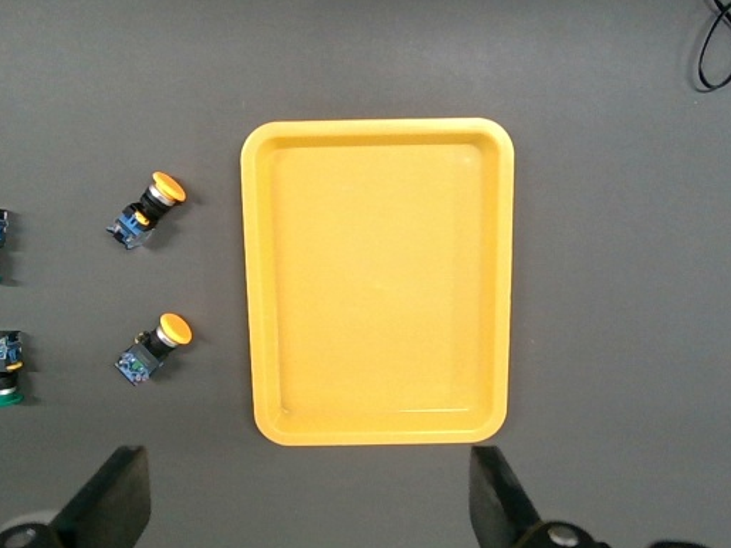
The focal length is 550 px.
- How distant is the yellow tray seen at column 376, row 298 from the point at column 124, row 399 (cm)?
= 30.0
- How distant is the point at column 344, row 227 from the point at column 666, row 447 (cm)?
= 43.3
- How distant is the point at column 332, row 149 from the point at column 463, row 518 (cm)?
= 43.6
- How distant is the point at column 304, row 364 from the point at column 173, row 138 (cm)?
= 27.3
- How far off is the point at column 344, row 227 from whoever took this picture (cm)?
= 57.1
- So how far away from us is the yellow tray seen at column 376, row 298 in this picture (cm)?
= 58.5
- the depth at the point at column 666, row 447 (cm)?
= 62.5
